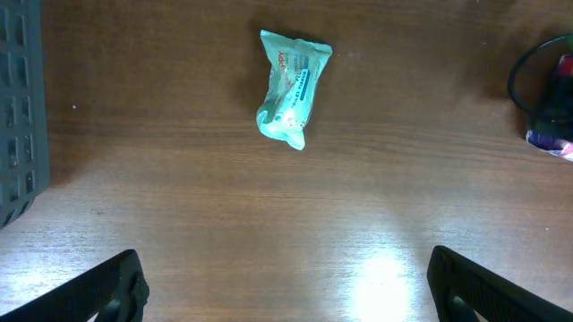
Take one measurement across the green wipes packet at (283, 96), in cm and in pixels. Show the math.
True size ≈ 11.4 cm
Edges: (274, 138), (297, 39)
Apparent size = sqrt((297 - 274)^2 + (138 - 39)^2) = 102 px
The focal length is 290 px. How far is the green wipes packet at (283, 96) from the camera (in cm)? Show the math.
Depth = focal length * true size / apparent size = 290 * 11.4 / 102 = 32.4 cm
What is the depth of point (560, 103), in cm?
32.4
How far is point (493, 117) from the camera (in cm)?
39.8
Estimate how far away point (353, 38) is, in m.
0.356
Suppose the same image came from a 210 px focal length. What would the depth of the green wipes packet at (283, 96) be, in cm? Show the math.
Depth = focal length * true size / apparent size = 210 * 11.4 / 102 = 23.5 cm
